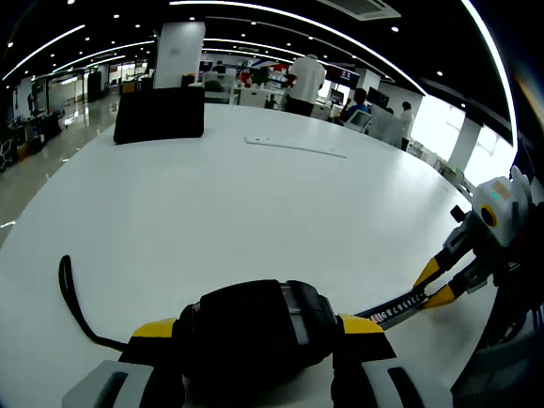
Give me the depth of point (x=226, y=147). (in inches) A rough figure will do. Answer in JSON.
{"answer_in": 16}
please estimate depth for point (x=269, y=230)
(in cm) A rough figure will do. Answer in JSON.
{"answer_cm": 23}
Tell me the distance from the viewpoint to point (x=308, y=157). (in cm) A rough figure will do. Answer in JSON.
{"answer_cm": 45}
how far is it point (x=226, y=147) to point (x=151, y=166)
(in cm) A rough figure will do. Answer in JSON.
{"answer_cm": 16}
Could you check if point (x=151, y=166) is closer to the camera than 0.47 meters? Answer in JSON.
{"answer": true}
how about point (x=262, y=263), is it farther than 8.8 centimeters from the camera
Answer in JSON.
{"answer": true}
